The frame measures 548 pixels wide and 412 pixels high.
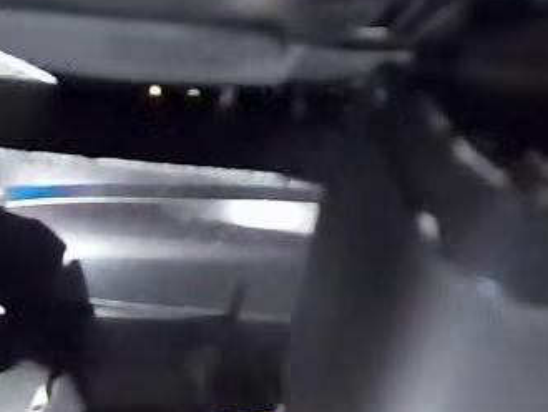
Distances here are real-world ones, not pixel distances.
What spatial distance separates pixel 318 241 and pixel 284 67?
27 mm

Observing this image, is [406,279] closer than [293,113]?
Yes

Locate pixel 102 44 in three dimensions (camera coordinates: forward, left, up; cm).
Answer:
(7.2, 2.6, 2.5)

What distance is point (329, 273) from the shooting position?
0.069 metres

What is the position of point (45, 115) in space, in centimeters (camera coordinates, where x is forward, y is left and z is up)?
(8.2, 4.0, 1.6)

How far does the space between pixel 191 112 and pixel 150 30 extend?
0.83 inches

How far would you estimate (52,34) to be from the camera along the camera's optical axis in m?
0.070

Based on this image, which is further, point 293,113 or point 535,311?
point 293,113

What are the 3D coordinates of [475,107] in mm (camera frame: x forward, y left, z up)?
(54, -20, 10)

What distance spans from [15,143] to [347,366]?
6.3 centimetres

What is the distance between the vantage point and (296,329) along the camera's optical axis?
0.264ft

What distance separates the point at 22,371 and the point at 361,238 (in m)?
0.132

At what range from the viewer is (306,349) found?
0.252 ft

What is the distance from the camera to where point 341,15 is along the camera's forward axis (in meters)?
0.066

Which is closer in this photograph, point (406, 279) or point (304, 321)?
point (406, 279)

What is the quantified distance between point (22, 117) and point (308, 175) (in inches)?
1.98

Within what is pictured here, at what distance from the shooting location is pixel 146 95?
8.7 cm

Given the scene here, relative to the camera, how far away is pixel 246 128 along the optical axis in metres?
0.086

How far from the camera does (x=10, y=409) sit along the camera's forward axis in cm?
14.7

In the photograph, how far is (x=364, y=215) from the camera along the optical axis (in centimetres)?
6.1

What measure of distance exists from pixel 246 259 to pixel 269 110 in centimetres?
9.5
